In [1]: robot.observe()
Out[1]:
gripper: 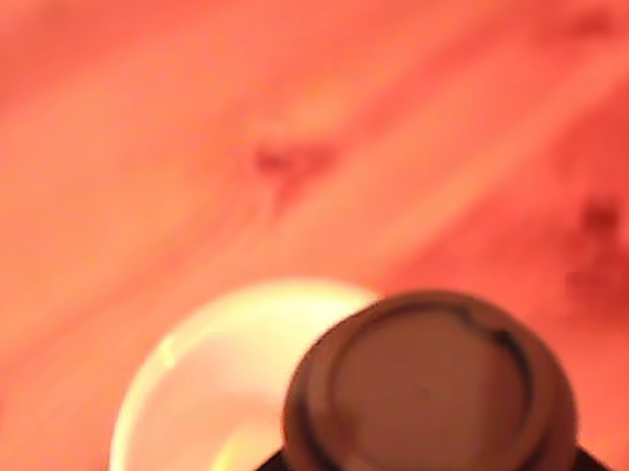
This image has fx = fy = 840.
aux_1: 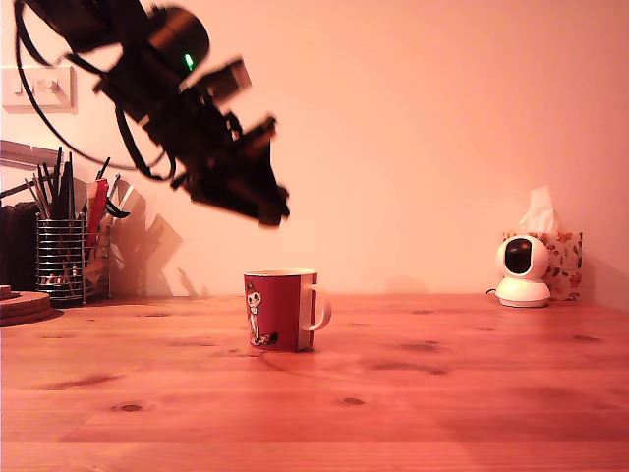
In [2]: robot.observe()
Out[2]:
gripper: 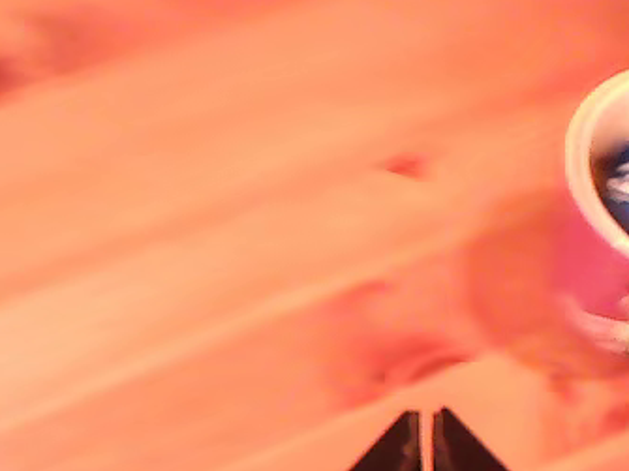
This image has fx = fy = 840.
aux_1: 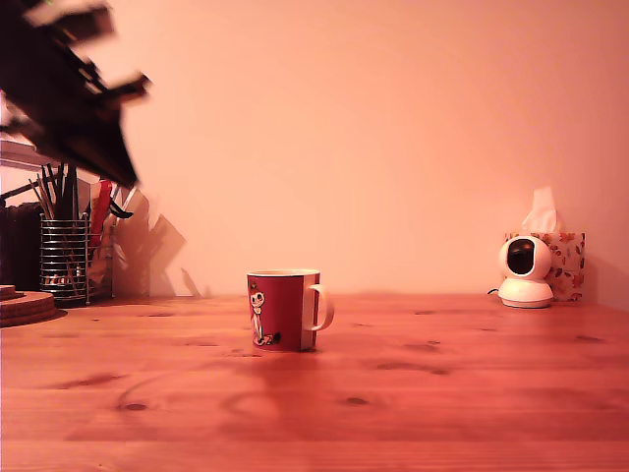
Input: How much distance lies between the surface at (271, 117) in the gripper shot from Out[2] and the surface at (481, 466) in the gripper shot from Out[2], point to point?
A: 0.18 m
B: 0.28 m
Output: B
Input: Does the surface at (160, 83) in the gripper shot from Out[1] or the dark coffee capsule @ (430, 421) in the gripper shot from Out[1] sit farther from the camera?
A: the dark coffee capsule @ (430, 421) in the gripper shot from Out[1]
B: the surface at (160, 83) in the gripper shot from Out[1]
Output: B
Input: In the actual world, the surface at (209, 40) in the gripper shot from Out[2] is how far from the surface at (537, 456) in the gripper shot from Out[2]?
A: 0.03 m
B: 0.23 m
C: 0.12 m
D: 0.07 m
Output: B
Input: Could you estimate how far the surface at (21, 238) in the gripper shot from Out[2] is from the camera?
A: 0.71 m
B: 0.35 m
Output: B
